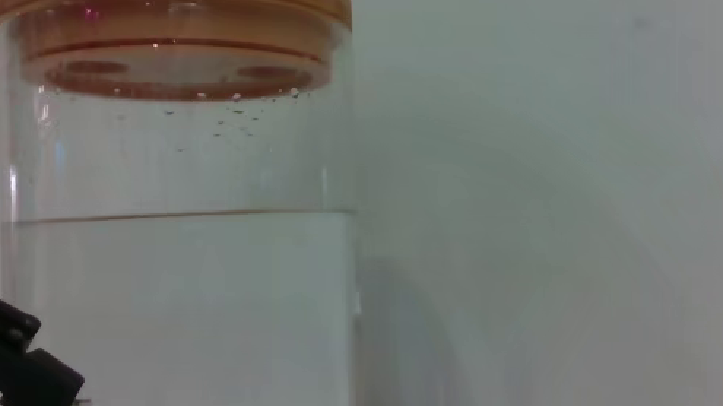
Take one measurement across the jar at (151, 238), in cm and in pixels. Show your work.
Actual span: about 13.9 cm
Edge pixels: (5, 243), (354, 233)
Span in pixels = sqrt((354 - 5)^2 + (243 - 233)^2) = 349 px
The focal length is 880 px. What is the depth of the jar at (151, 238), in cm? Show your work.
Depth = focal length * actual span / span in pixels = 880 * 13.9 / 349 = 35.0 cm
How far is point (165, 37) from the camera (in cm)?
33.6
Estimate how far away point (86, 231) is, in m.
0.333
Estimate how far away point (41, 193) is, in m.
0.342
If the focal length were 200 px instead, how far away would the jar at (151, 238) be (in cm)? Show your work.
Depth = focal length * actual span / span in pixels = 200 * 13.9 / 349 = 8.0 cm
